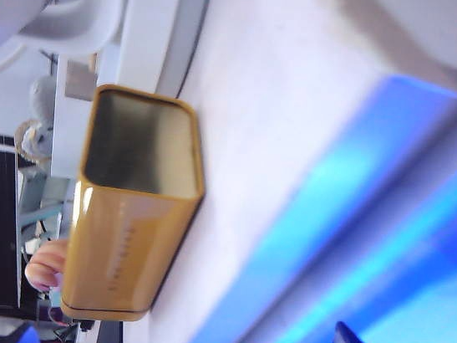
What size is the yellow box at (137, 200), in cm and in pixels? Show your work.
Physical span ≈ 15.2 cm
Opposite edges: (113, 319), (159, 95)
Span in pixels = √((159 − 113)² + (319 − 95)²) = 229 px
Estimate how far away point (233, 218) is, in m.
0.150
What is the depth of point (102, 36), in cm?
33.5
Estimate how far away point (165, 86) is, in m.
0.292
